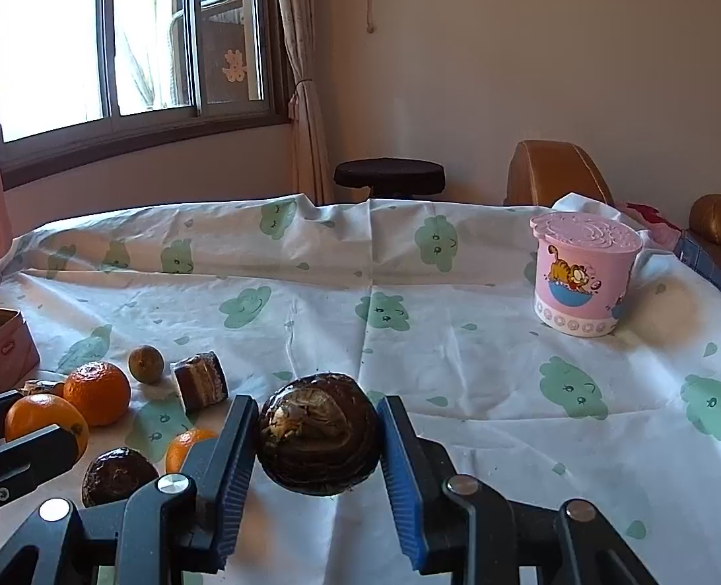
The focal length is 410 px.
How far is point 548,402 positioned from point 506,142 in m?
2.31

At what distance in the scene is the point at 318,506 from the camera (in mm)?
174

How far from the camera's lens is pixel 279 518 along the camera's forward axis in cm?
16.6

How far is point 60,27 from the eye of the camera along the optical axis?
0.95m

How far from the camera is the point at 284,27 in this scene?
1.96 meters

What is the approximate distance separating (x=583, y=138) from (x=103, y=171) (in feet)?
7.97

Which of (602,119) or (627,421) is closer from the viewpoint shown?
(627,421)

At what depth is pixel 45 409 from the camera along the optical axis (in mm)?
113

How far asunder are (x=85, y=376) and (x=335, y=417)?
193mm

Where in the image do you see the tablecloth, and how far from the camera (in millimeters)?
(474, 374), 270 millimeters

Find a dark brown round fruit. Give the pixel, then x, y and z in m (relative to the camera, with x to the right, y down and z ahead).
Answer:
(318, 433), at (-0.010, 0.037, 0.100)

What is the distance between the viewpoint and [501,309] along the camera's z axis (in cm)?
35.1

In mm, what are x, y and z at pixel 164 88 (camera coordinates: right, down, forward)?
(-881, -963, 1544)

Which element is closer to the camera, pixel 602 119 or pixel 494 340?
pixel 494 340

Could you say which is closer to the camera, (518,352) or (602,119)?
(518,352)

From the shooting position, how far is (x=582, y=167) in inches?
46.22

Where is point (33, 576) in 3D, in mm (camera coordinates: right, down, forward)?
(-58, 53, 42)

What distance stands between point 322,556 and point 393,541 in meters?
0.03

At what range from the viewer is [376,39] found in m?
2.19
